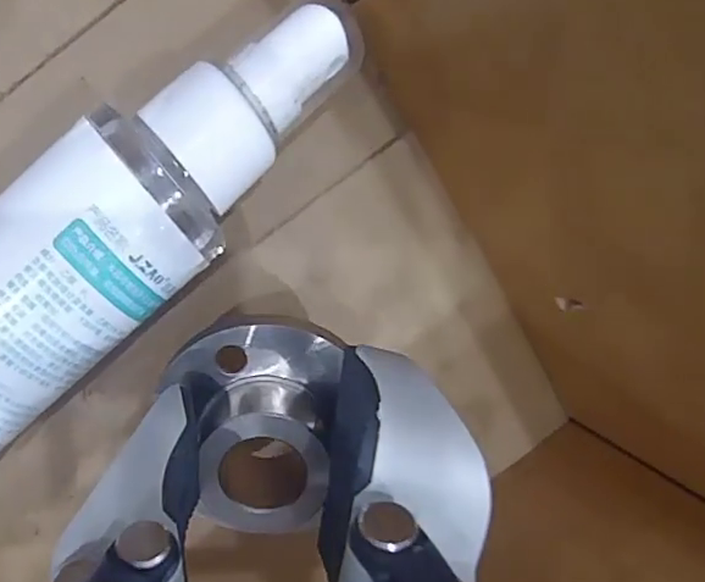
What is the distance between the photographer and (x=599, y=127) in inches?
4.14

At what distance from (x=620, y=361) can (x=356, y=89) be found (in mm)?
91

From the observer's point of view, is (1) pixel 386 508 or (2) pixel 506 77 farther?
(2) pixel 506 77

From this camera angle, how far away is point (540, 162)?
0.12 metres

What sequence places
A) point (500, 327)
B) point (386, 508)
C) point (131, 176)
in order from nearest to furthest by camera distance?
point (386, 508) → point (131, 176) → point (500, 327)

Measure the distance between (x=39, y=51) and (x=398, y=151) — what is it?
0.286 ft

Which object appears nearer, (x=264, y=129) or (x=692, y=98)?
(x=692, y=98)

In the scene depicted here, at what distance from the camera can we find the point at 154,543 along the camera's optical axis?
77 millimetres

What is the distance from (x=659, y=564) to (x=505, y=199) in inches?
3.96

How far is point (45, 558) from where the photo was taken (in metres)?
0.15

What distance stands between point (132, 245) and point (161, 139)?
2.2 centimetres

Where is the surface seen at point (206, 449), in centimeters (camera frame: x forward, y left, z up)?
(11.4, 3.1, -3.2)

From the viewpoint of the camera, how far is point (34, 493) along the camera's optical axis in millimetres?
146

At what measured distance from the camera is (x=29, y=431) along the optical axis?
14.3 cm

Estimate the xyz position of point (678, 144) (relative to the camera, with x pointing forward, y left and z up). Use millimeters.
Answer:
(94, -46, 20)

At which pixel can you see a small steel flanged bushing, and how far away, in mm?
[282,348], 123 mm

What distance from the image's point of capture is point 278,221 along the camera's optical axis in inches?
6.09

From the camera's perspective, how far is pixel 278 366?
4.83 inches
